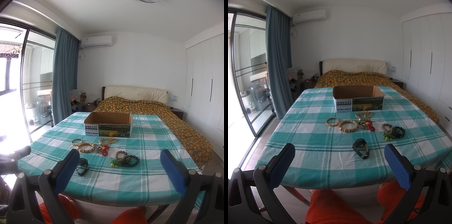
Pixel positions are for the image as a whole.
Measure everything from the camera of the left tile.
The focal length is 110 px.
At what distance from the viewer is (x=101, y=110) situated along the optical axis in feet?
7.406

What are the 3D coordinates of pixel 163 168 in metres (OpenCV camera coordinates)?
(0.202, 0.225, 0.342)

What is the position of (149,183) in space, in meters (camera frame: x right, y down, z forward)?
(0.123, 0.240, 0.285)

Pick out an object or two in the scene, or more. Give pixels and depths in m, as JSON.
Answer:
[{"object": "watch", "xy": [83, 166], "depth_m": 0.374}, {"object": "orange patterned cover", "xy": [156, 110], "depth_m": 2.280}, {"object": "blue curtain", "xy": [64, 77], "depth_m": 2.018}]

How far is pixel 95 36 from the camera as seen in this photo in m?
2.490

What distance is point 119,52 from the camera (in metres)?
2.556

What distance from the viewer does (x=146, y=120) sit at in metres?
0.897

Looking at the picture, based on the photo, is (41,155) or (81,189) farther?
(41,155)

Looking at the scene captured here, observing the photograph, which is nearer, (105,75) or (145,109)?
(145,109)

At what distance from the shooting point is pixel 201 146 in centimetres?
84.2

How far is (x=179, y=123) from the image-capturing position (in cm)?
150.5

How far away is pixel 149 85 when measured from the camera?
2.661 meters

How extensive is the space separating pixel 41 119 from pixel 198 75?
13.986ft

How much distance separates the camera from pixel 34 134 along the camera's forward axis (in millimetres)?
1617

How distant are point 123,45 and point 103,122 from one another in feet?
8.446

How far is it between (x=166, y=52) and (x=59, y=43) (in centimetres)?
271.2

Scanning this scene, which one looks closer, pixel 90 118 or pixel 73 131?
pixel 73 131

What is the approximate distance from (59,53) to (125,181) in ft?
7.650
